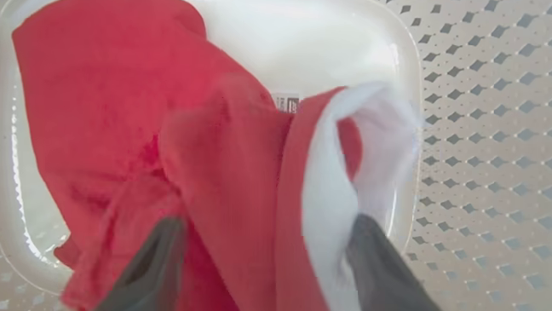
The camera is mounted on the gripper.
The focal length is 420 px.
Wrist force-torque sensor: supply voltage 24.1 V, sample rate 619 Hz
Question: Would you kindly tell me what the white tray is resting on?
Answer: The white tray is on a light grey perforated surface.

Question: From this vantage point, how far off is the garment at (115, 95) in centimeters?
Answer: 22.1 centimeters.

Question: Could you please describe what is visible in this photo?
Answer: Crumpled red fabric, with a white section along part of it, lies in a shallow white tray with rounded corners. The tray rests on a light grey surface with a pattern of small perforations. Two blurry dark gripper fingers reach in from the bottom edge.

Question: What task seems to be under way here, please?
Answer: Handling fabric with a gripper

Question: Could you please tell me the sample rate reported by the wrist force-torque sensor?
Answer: The reported sample rate is 619 Hz.

